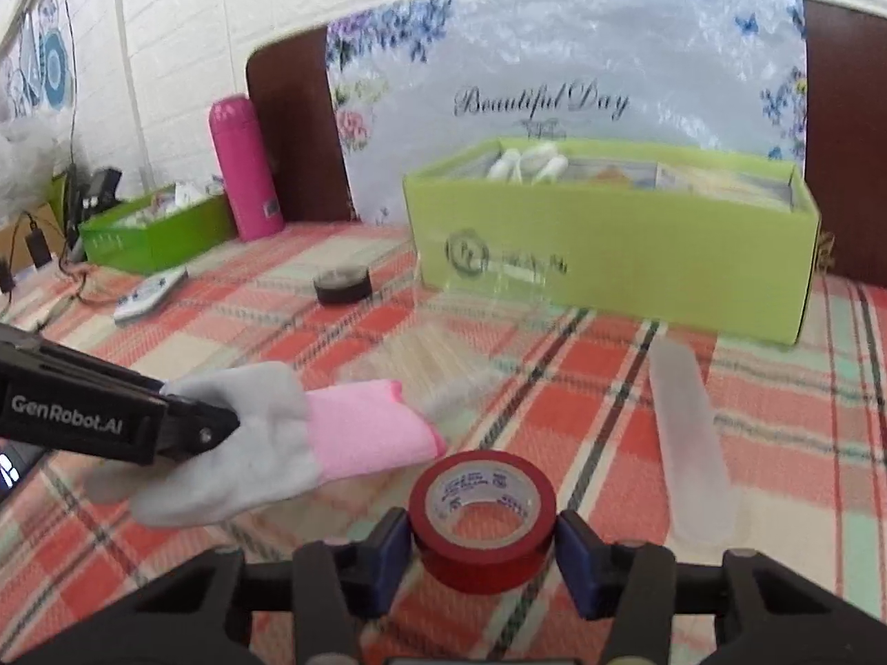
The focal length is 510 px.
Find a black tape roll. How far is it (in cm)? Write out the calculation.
Position in the image: (340, 285)
Edge pixels: (314, 288), (371, 283)
Size in pixels = sqrt((371 - 314)**2 + (288 - 283)**2) = 57 px
True size ~ 4.5 cm
Depth = focal length * true size / size in pixels = 510 * 4.5 / 57 = 40.3 cm
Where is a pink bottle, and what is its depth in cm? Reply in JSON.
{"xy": [240, 162], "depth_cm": 54.7}
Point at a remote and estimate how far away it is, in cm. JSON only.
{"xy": [147, 291], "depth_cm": 45.4}
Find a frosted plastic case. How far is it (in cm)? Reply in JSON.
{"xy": [688, 444], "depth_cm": 22.5}
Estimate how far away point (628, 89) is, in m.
0.371
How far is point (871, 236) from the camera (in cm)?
33.2
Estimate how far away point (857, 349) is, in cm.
27.3
